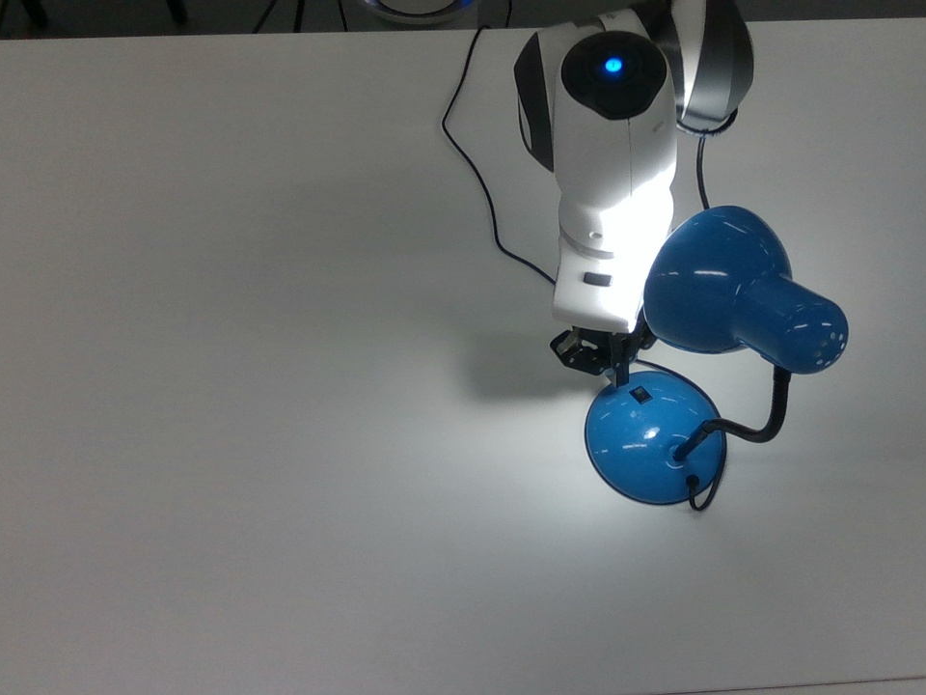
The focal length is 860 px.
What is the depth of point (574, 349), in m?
0.772
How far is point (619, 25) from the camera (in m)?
0.639
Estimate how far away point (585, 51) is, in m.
0.572
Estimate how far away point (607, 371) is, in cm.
82.1
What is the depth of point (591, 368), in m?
0.793
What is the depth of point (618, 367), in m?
0.815
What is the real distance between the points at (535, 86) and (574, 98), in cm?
8.4
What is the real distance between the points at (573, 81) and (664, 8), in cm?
13.9
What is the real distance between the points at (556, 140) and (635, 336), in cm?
24.1
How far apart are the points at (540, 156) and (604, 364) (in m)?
0.229
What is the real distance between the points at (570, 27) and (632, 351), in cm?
30.1
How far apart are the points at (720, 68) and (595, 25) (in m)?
0.098
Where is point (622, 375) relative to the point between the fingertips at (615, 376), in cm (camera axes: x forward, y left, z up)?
-1.6, -0.4, 0.1
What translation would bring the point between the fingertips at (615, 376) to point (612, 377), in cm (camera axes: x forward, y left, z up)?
-1.6, 0.6, 0.0
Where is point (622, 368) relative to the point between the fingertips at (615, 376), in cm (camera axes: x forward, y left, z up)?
-2.6, -0.3, 0.9
